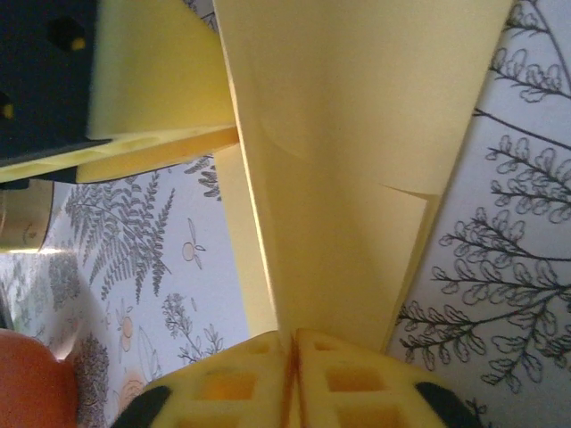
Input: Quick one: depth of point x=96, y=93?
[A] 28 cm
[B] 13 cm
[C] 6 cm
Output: C
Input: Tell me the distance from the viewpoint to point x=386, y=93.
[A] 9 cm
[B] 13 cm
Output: A
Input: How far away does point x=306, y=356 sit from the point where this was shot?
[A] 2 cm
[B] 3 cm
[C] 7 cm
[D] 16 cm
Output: C
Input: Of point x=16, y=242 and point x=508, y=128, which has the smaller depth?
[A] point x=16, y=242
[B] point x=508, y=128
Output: B
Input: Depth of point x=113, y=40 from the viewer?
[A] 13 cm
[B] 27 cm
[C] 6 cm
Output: C
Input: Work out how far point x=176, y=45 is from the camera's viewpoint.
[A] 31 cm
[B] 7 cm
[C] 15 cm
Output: B
